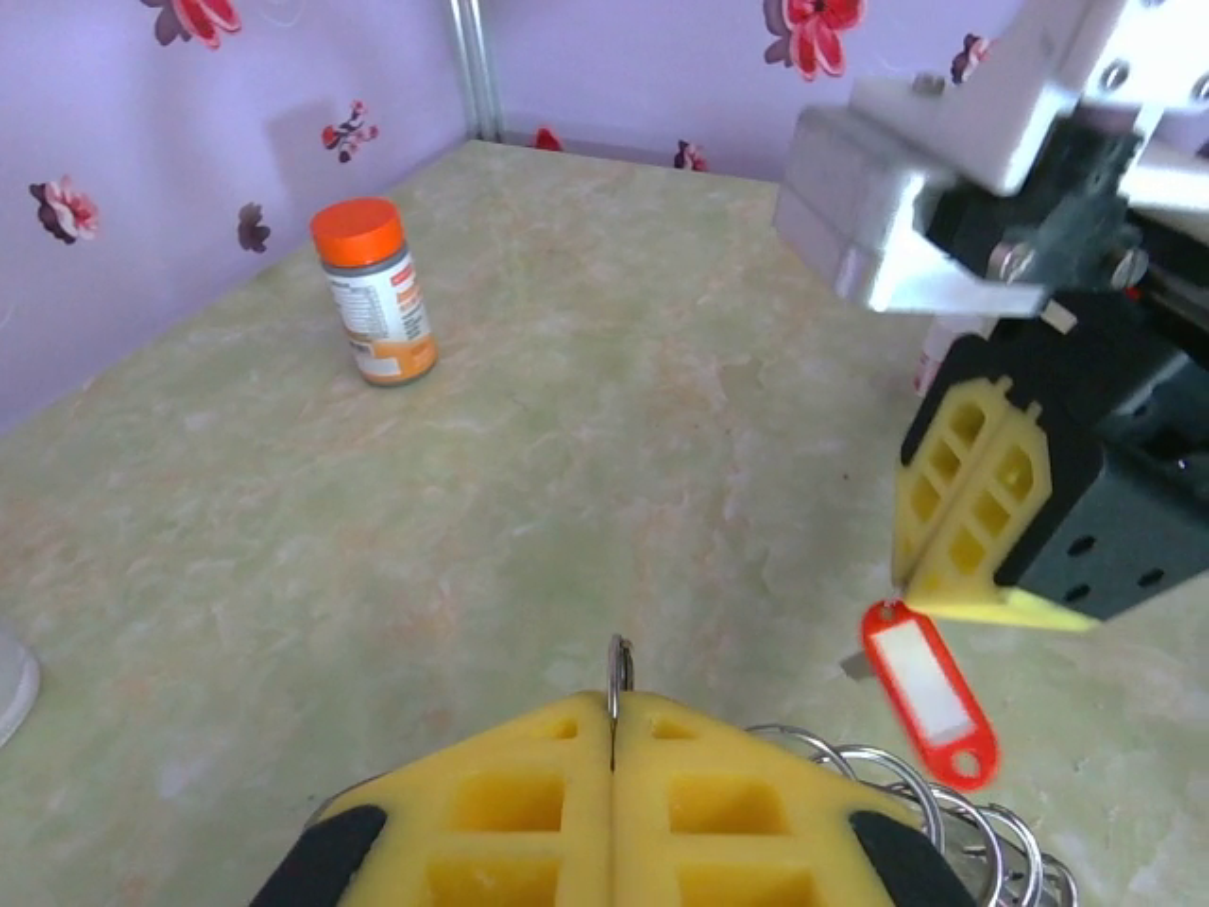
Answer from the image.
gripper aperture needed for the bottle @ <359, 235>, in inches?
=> Around 1.9 in
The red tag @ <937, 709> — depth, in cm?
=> Around 18.4 cm
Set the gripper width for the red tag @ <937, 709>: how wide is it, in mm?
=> Around 19 mm
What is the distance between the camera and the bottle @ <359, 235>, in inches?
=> Around 16.6 in
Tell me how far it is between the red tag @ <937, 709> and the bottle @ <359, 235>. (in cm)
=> Around 37.5 cm
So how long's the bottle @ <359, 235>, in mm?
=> Around 114 mm
